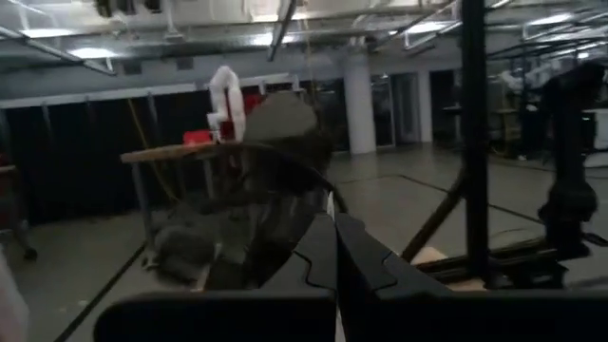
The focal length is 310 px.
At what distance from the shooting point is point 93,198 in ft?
12.99

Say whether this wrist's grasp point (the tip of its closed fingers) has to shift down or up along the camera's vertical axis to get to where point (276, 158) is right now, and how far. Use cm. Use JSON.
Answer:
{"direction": "up", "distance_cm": 3.2}

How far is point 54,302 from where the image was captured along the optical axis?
2.17 metres

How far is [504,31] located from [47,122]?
6616 millimetres

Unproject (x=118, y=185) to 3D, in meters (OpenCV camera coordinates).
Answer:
(-2.455, 0.157, 3.990)

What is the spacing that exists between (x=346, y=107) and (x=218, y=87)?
3207mm

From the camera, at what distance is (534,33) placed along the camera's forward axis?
472.9 cm

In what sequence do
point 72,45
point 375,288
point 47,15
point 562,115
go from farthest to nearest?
point 72,45 → point 47,15 → point 562,115 → point 375,288

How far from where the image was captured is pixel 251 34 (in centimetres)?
453.5

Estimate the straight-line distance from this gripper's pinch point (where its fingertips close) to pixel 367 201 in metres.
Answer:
3.57

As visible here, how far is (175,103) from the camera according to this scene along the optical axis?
4068mm

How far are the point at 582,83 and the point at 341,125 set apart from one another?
15.627ft

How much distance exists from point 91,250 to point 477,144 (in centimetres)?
361.8

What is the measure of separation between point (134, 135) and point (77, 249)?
5.003 feet

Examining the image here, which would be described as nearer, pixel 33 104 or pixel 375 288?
pixel 375 288

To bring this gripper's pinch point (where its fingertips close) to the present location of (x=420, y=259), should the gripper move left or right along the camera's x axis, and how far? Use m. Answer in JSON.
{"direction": "right", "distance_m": 0.267}

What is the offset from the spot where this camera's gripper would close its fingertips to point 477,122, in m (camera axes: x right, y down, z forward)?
(0.330, -0.121, 0.495)

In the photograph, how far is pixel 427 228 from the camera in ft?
2.07

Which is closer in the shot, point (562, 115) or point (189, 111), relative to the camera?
point (562, 115)

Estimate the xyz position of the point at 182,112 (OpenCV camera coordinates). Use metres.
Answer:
(-1.638, -0.814, 4.078)

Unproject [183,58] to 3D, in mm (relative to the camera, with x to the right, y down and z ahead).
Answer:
(-1898, -1792, 4748)

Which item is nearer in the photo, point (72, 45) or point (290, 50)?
point (72, 45)

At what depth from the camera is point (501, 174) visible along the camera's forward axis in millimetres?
4123

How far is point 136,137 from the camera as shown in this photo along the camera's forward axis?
3.97 m

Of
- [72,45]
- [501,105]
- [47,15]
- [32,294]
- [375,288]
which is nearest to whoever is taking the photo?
[375,288]

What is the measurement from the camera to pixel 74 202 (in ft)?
12.88

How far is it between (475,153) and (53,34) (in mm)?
4885
